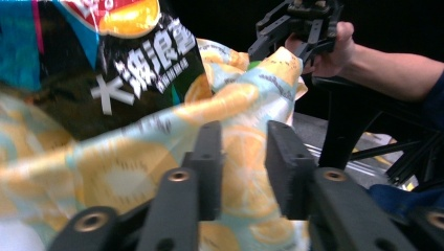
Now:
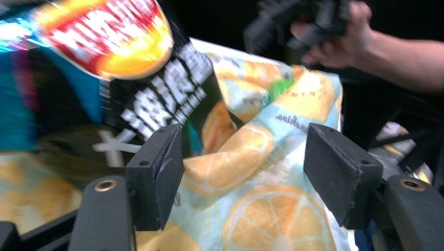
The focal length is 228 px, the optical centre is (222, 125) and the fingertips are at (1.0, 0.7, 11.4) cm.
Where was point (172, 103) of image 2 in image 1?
[157, 65]
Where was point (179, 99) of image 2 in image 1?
[165, 64]
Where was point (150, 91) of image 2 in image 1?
[140, 52]
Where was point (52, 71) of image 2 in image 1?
[60, 20]
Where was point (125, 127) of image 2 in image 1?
[116, 76]
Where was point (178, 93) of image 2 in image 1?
[164, 59]
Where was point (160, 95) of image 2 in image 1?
[148, 57]
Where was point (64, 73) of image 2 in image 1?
[70, 23]
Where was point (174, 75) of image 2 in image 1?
[162, 44]
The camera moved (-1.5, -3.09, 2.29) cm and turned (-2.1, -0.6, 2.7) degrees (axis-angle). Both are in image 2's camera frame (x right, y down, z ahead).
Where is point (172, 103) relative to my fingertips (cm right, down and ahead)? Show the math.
In image 1: (157, 65)
Lens distortion: small
Corrected for the turn = (157, 65) rotated by (2.1, 0.6, -2.7) degrees = (156, 59)
Parallax in y = 59 - 103 = -44 px
Pixels from centre = 59 - 125 = -66 px
Depth = (focal length · move down - pixels from centre · move ahead) / parallax = (228 · (-3.09) - (-66) · 2.29) / (-44) = (-704.52 - (-151.14)) / (-44) = -553.38 / (-44) = 12.6 cm
Right of the camera = (x - centre x) · depth / focal length = (172 - 222) · 12.6 / 228 = -2.8 cm
Down from the camera = (y - centre y) · depth / focal length = (103 - 125) · 12.6 / 228 = -1.2 cm
Offset = (right, down, depth) - fingertips = (-2.8, -1.2, 12.6) - (1.0, 0.7, 11.4) = (-3.8, -1.9, 1.2) cm
Is that point where the fingertips would close? no
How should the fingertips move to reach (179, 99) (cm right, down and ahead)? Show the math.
In image 1: (165, 64)
Lens distortion: small
Corrected for the turn = (165, 64) rotated by (2.1, 0.6, -2.7) degrees = (164, 58)
Parallax in y = 58 - 99 = -41 px
Pixels from centre = 58 - 125 = -67 px
Depth = (focal length · move down - pixels from centre · move ahead) / parallax = (228 · (-3.09) - (-67) · 2.29) / (-41) = (-704.52 - (-153.43)) / (-41) = -551.09 / (-41) = 13.4 cm
Right of the camera = (x - centre x) · depth / focal length = (179 - 222) · 13.4 / 228 = -2.5 cm
Down from the camera = (y - centre y) · depth / focal length = (99 - 125) · 13.4 / 228 = -1.5 cm
Offset = (right, down, depth) - fingertips = (-2.5, -1.5, 13.4) - (1.0, 0.7, 11.4) = (-3.5, -2.2, 2.0) cm
Is that point where the fingertips would close? no
